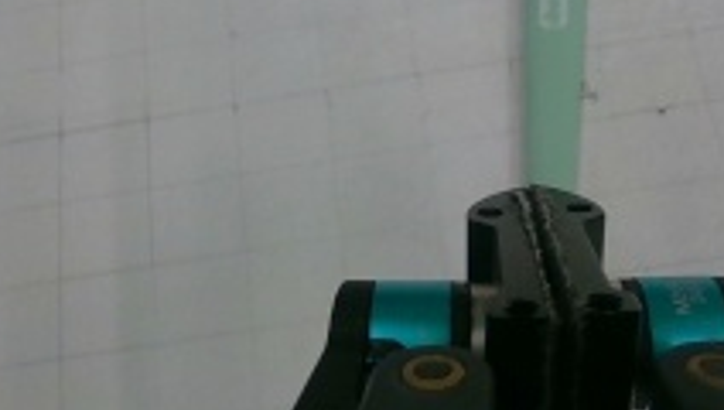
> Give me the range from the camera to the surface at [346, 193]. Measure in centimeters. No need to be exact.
The surface at [346, 193] appears at a camera distance of 19cm.
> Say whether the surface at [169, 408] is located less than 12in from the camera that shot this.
yes
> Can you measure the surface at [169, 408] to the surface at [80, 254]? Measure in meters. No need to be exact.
From the surface at [169, 408] to the surface at [80, 254] it is 0.05m.
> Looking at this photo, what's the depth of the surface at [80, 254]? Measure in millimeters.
The z-distance from the camera to the surface at [80, 254] is 195mm.
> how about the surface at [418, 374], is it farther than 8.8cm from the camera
no
